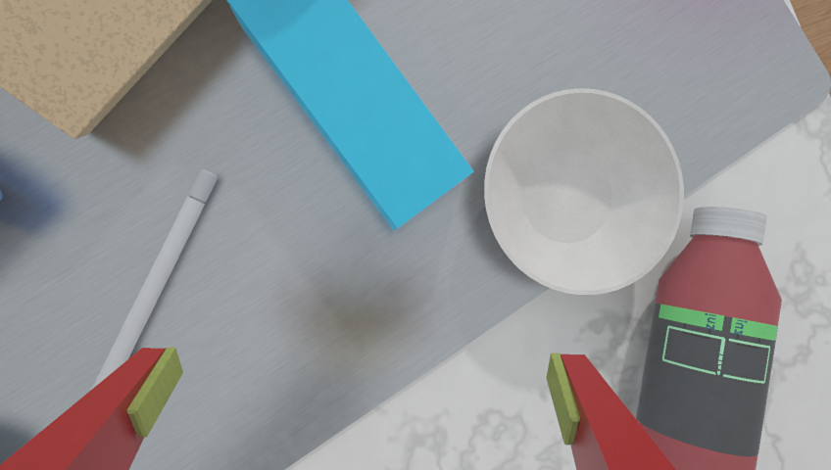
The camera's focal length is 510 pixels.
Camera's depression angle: 84°
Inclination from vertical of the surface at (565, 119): 48°
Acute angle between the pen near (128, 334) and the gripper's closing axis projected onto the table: 66°
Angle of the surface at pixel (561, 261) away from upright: 50°
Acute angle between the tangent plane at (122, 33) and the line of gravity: 66°
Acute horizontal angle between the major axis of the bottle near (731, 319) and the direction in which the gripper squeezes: 80°
